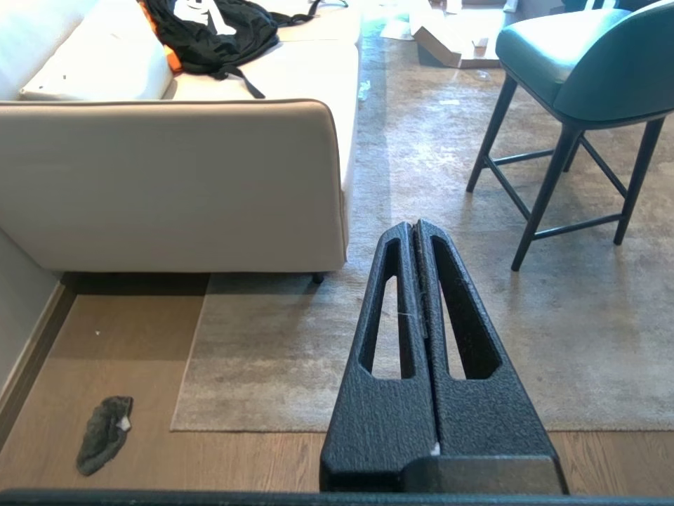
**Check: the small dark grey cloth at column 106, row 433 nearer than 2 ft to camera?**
No.

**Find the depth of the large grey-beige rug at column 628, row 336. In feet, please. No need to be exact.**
4 ft.

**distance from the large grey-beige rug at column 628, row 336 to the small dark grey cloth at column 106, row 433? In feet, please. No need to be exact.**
5 ft.

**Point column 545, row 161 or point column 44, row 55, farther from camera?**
Point column 545, row 161.

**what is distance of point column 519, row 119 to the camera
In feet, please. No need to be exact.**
6 ft.

